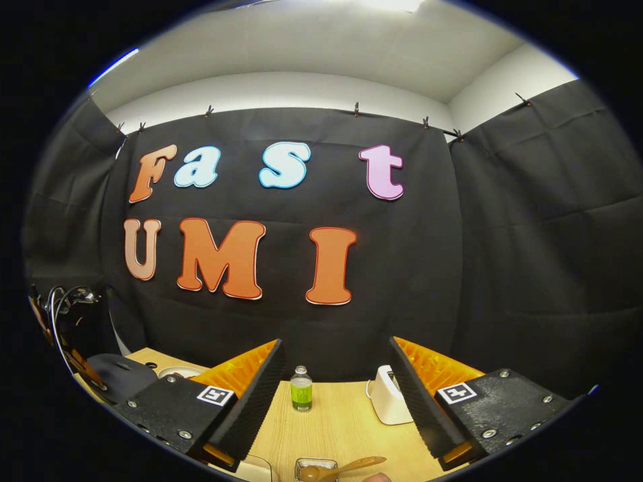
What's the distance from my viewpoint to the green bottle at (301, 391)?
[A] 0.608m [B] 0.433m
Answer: [B]
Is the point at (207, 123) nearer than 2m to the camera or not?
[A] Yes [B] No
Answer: [A]
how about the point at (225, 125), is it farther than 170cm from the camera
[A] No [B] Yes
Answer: [A]
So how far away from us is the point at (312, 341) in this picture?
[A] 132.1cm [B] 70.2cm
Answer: [B]
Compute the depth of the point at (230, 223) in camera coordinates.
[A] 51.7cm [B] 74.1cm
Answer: [B]
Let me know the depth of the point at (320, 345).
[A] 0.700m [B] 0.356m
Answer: [A]
